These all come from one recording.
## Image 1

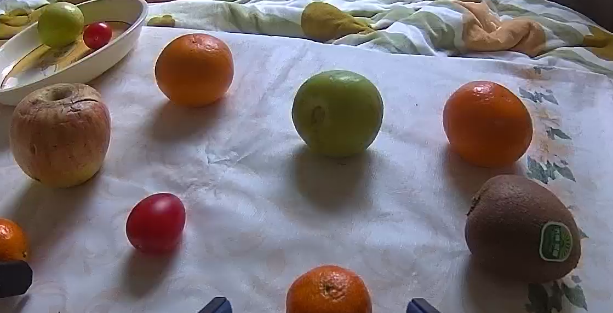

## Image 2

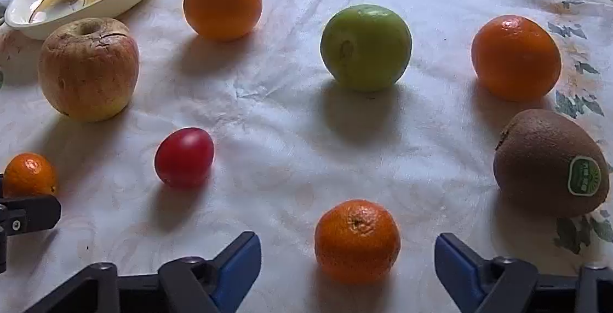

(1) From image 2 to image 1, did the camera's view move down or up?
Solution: Up.
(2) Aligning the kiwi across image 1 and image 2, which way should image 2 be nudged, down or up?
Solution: Down.
